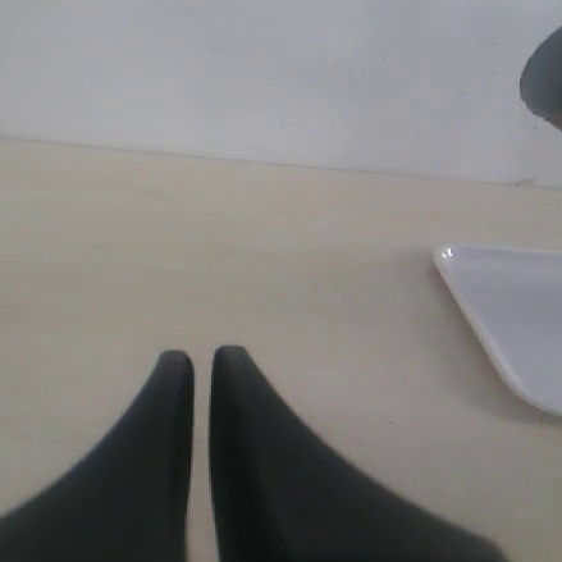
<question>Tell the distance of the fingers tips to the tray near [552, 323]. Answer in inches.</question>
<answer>17.1 inches</answer>
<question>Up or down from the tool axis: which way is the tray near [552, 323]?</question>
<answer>down</answer>
